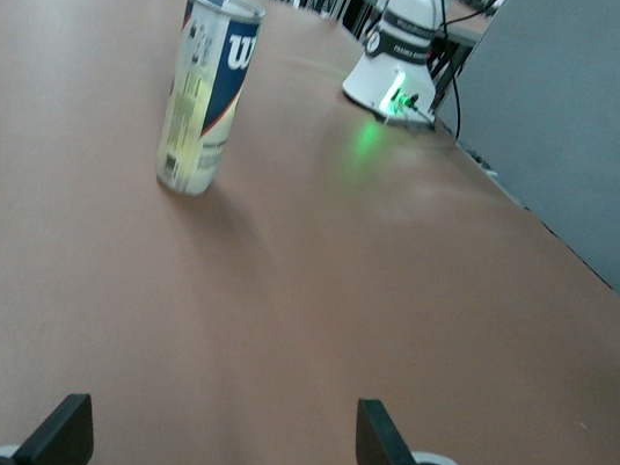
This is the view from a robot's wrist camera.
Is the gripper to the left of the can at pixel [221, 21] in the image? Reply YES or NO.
NO
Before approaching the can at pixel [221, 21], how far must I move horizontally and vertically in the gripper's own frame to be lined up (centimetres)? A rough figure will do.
2 cm left, 25 cm up
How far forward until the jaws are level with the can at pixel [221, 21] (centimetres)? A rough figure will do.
27 cm
